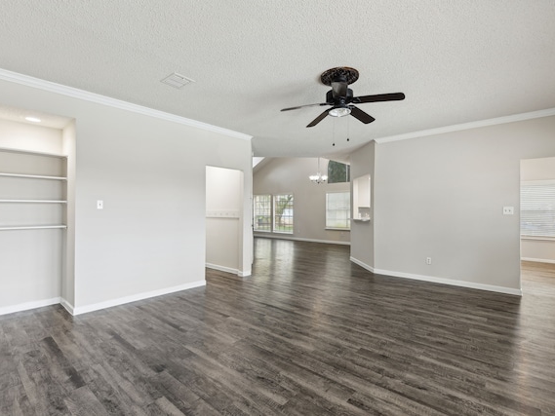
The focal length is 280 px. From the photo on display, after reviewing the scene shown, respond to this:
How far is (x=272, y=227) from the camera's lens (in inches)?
495

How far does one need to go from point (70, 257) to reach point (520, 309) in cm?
565

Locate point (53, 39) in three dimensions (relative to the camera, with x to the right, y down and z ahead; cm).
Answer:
(-183, -138, 230)

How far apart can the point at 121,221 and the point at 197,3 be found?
2.81m

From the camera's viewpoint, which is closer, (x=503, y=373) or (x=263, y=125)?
(x=503, y=373)

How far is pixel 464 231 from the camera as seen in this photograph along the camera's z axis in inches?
184

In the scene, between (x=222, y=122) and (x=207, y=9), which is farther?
(x=222, y=122)

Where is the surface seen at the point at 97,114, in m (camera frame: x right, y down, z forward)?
(-2.23, -1.16, 3.49)

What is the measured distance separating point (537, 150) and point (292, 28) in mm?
4161

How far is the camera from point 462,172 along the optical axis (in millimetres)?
4718

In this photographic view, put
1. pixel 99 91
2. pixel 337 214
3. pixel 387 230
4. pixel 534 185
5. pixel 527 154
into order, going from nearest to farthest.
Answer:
1. pixel 99 91
2. pixel 527 154
3. pixel 387 230
4. pixel 534 185
5. pixel 337 214

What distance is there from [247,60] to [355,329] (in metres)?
2.88

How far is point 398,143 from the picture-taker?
5.36 meters

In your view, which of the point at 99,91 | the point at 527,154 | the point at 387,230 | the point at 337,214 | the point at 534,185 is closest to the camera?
the point at 99,91

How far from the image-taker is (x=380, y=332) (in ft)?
9.52

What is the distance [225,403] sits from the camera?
1822 millimetres

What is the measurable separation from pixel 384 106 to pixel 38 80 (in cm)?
407

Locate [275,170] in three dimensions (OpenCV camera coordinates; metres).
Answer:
(-0.09, -1.67, 12.44)

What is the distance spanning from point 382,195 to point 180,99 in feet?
13.1

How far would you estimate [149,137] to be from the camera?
3.97m

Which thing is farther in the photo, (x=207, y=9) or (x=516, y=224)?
(x=516, y=224)

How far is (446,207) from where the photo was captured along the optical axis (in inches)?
191

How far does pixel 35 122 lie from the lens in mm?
3532
